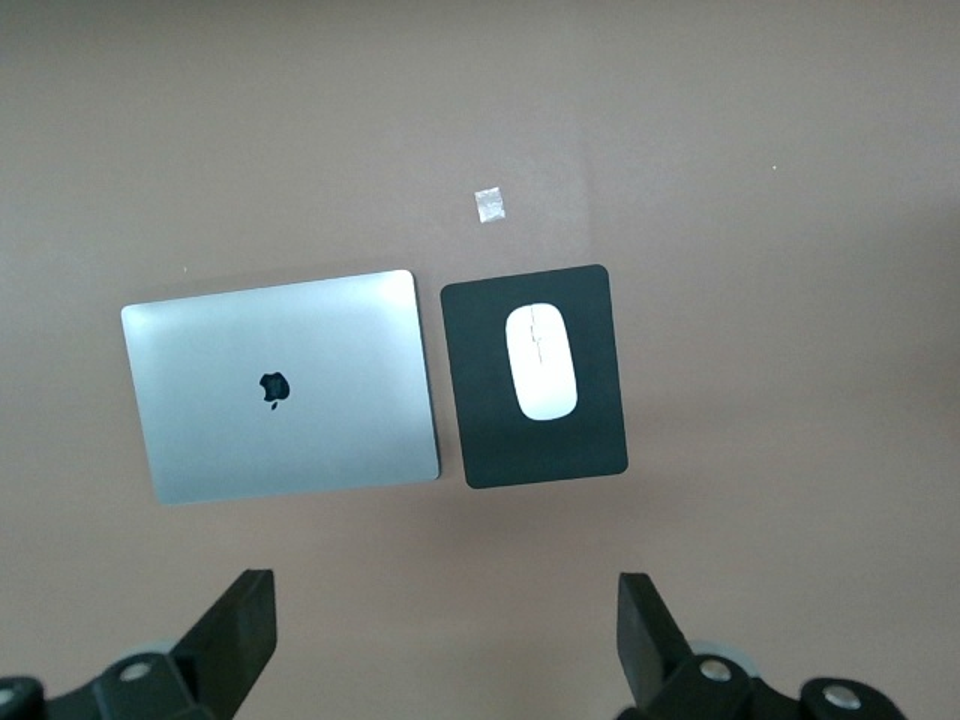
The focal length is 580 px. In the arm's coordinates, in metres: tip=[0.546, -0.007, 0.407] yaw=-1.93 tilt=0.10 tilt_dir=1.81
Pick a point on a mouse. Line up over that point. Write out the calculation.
Mouse: pixel (540, 362)
Spot straight below the gripper: (511, 367)
Gap right in the picture: about 0.029 m
Gap up in the picture: about 0.006 m
Picture right, in the arm's axes = (cos(yaw), sin(yaw)) = (cos(-1.93), sin(-1.93)) = (-0.352, -0.936)
Picture up, in the arm's axes = (-sin(yaw), cos(yaw)) = (0.936, -0.352)
Move = gap right * picture right + gap up * picture up = 0.029 * (-0.352, -0.936) + 0.006 * (0.936, -0.352) = (-0.005, -0.029) m
Target = tip + move = (0.546, -0.007) + (-0.005, -0.029) = (0.541, -0.036) m
Distance to move = sqrt((-0.005)^2 + (-0.029)^2) = 0.029 m
Lined up already (within 0.02 m)? 0.029 >= 0.02, so no
